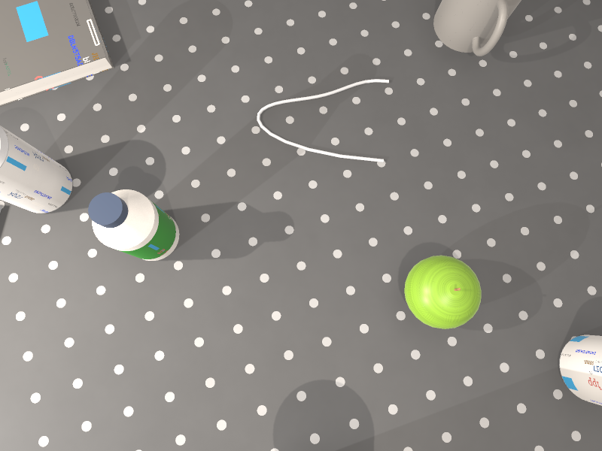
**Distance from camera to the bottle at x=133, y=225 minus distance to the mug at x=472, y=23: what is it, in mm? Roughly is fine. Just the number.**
-121

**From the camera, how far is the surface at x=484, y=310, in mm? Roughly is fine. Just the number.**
472

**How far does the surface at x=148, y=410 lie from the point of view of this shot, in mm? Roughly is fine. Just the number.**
439

